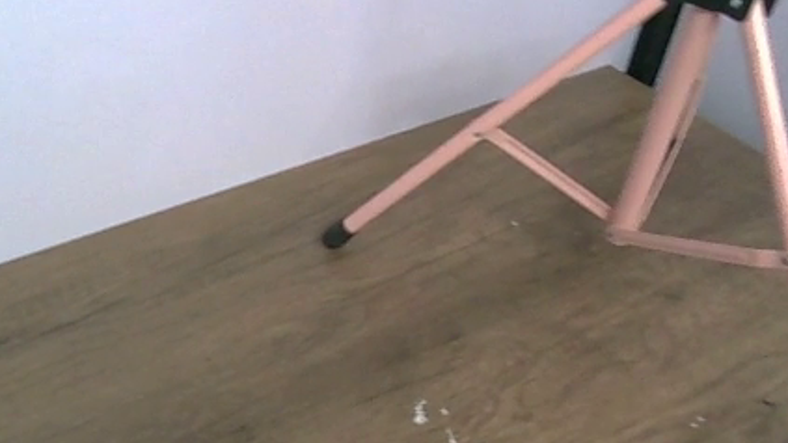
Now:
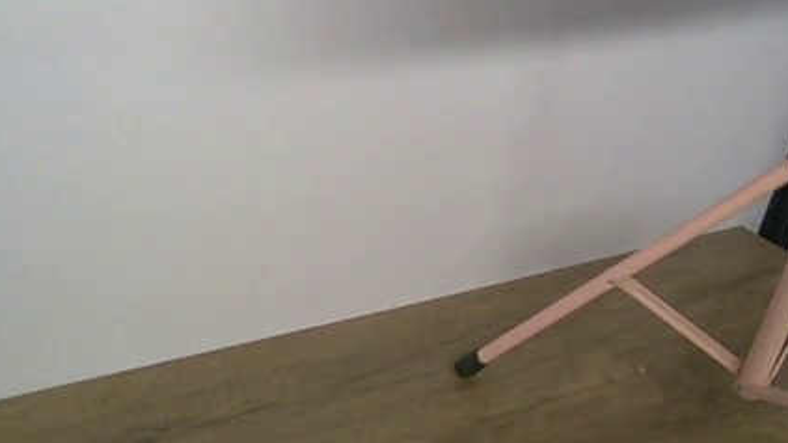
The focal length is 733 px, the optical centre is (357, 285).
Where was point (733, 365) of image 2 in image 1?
[603, 212]
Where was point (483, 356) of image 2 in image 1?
[350, 225]
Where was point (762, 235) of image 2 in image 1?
[629, 73]
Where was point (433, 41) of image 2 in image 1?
out of view
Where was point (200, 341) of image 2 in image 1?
[35, 238]
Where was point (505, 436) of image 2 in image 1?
[379, 307]
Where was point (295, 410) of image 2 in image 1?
[150, 304]
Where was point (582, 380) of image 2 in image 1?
[455, 240]
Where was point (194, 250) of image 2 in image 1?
[7, 134]
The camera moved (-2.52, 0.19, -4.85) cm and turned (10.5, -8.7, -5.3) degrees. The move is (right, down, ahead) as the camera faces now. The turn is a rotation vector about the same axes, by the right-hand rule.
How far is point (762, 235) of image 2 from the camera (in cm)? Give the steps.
In image 1: (629, 73)
Lens distortion: small
Corrected for the turn = (629, 73) rotated by (-10.5, 8.7, 5.3) degrees = (766, 235)
Disparity in x = 766 - 762 = 4 px, too small to triangulate
Estimated depth ≈ 90.2 cm
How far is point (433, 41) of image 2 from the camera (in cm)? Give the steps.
In image 1: out of view, so can't triangulate
Estimated depth ≈ 59.4 cm
